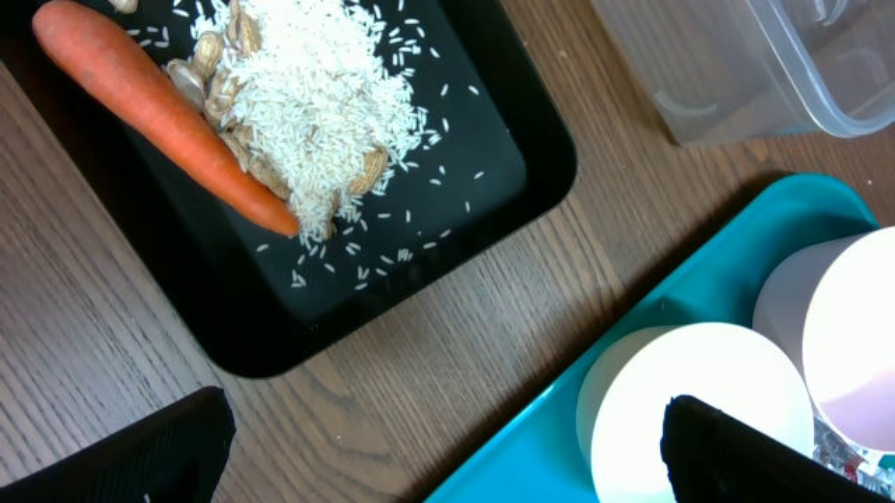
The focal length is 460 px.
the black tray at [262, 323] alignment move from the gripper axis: 9.4 cm to the left, 6.0 cm down
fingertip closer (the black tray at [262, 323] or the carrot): The black tray
